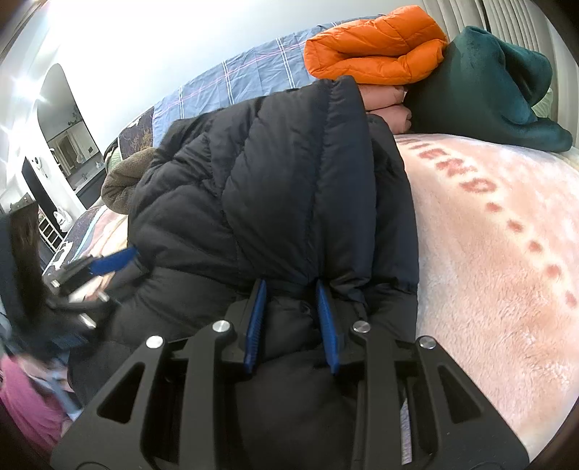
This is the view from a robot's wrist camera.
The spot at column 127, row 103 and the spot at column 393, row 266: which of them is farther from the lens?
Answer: The spot at column 127, row 103.
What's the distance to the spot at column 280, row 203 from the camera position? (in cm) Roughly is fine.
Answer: 11 cm.
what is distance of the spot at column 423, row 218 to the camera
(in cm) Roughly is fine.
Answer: 12 cm.
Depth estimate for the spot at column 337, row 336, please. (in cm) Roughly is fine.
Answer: 7 cm.
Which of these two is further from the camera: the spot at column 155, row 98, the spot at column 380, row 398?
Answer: The spot at column 155, row 98.
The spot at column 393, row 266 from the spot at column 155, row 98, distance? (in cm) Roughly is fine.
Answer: 156 cm.
